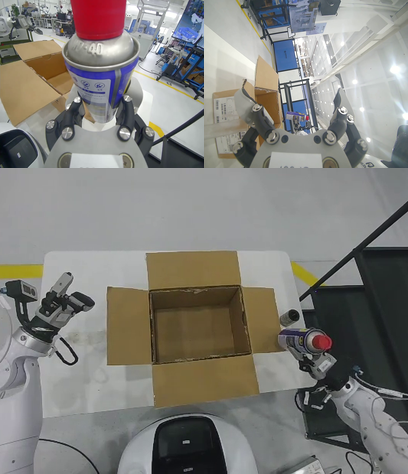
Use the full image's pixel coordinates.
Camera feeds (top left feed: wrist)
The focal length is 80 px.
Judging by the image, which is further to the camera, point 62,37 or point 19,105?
point 62,37

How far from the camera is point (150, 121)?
3.423 feet

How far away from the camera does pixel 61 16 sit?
3.981 metres

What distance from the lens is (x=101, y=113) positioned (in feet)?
0.330

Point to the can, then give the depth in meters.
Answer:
[102, 76], 0.054 meters

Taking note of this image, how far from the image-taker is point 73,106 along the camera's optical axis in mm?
84

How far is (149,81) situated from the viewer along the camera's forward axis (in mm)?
1928

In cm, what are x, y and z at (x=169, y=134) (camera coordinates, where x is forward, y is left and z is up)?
(47.0, -49.2, -37.0)

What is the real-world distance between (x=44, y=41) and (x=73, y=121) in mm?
576

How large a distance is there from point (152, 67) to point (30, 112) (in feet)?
10.974

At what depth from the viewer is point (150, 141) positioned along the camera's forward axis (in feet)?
0.198

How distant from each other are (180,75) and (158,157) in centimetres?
235.6

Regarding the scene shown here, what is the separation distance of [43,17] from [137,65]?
6.105 m

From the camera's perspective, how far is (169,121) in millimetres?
1067

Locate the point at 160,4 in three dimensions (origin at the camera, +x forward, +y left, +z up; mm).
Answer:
(2215, -2124, 2619)

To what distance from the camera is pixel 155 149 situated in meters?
0.771

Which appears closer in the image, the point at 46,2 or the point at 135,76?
the point at 135,76

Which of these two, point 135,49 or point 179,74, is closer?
point 135,49

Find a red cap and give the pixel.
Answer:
[97,17]
